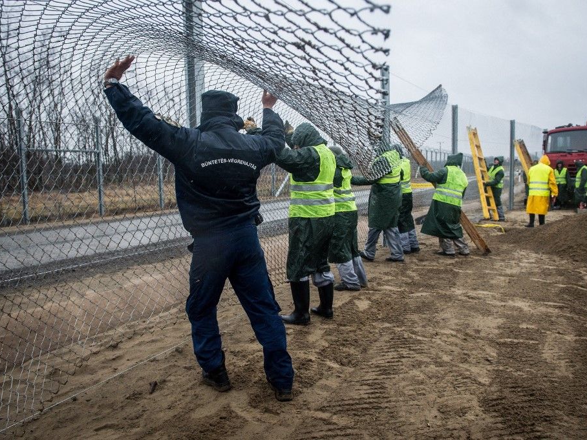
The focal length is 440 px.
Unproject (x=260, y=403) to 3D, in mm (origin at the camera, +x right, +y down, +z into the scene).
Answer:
(-194, 1097, 2634)

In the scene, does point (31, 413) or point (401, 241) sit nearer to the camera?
point (31, 413)

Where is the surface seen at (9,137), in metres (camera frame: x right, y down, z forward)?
(-2.55, -0.74, 4.00)

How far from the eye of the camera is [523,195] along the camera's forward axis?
62.9ft

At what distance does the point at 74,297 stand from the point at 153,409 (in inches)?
104

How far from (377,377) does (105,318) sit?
2.71 metres

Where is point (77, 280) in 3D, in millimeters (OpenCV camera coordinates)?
(-2479, 699, 5115)

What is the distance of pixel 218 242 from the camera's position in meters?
2.56

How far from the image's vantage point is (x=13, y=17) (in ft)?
7.58

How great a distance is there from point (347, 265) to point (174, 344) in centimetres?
208

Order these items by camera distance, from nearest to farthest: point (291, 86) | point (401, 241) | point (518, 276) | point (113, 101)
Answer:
point (113, 101)
point (291, 86)
point (518, 276)
point (401, 241)

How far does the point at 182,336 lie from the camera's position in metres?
3.71

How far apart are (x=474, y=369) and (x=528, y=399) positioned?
0.43m

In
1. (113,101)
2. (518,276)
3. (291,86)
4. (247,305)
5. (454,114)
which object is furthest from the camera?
(454,114)

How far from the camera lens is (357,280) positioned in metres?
4.95

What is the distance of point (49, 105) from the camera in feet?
10.8

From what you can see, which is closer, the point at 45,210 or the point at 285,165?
the point at 285,165

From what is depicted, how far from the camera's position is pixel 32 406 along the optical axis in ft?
8.84

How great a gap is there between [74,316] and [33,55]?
8.29ft

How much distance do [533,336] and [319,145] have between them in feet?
7.98

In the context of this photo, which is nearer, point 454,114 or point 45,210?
point 45,210

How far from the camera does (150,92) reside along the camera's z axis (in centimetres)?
352

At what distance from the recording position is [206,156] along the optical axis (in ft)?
8.15
